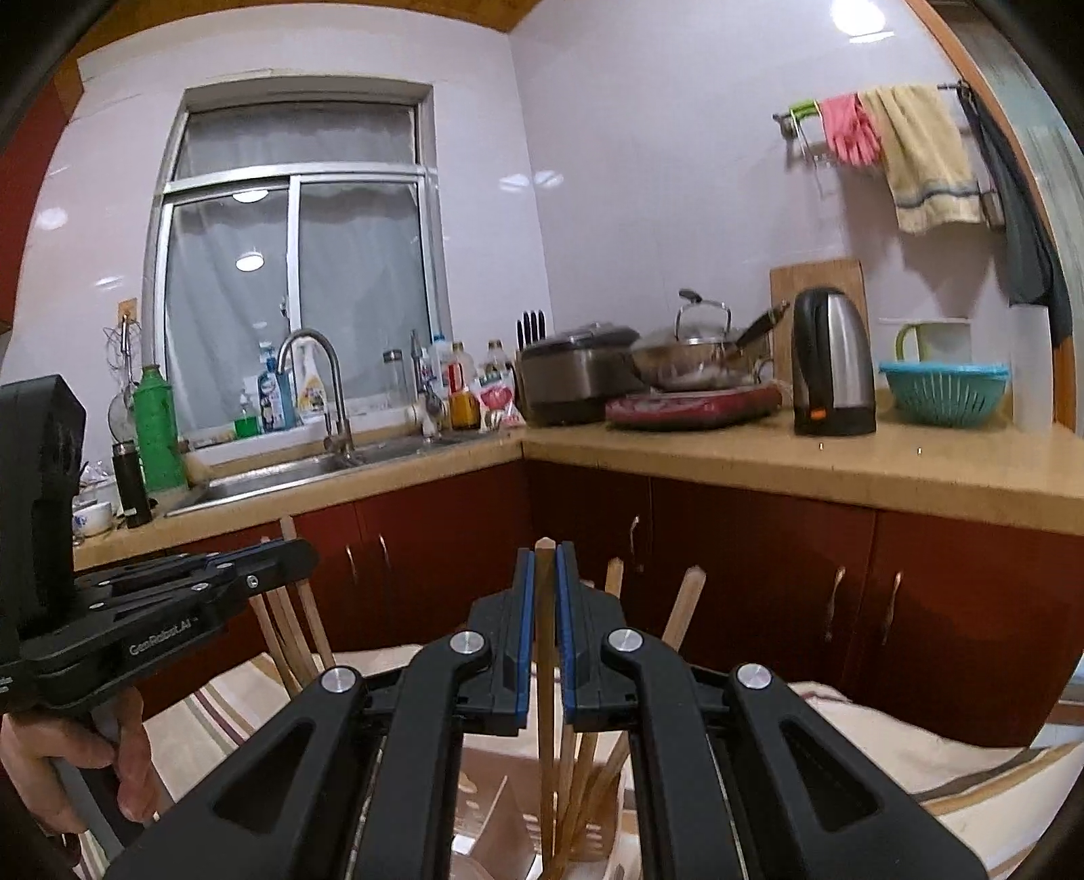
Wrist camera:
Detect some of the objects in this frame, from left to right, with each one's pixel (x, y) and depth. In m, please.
metal faucet: [342, 441]; 1.077 m
gray rice cooker: [568, 378]; 0.962 m
red electric griddle: [652, 411]; 0.743 m
metal wok with lid: [684, 357]; 0.751 m
silver electric kettle: [834, 395]; 0.491 m
wooden cutting board: [844, 274]; 0.689 m

